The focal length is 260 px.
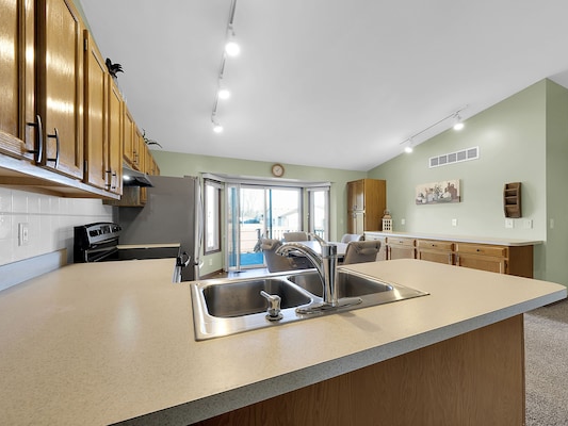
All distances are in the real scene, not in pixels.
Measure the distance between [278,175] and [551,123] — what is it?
163 inches

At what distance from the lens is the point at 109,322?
2.59 feet

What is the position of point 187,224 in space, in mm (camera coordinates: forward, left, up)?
(2853, 1053, -124)

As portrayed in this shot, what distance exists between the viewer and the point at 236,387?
488 millimetres

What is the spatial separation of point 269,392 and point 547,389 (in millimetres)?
2387

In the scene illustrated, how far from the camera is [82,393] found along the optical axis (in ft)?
1.52

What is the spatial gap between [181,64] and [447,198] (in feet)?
14.2

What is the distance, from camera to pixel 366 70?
2.92 meters

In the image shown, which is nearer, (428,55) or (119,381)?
(119,381)

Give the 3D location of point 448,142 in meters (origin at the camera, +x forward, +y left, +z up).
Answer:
(4.37, -2.80, 1.20)

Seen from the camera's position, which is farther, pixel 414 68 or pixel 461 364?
pixel 414 68

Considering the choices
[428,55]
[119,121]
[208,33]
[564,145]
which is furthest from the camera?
[564,145]

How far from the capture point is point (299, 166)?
18.4 feet

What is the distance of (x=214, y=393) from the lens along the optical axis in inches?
18.5

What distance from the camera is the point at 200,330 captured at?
71 centimetres

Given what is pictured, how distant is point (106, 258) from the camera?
2059mm

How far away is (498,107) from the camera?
3679mm

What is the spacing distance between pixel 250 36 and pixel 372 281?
91.8 inches

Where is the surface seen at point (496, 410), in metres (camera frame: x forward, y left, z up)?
(1.07, -0.89, -0.83)

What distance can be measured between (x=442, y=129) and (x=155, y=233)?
468cm

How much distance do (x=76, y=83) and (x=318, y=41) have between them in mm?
2133

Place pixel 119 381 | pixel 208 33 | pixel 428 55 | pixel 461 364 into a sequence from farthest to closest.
pixel 428 55
pixel 208 33
pixel 461 364
pixel 119 381

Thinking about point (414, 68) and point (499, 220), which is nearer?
point (414, 68)
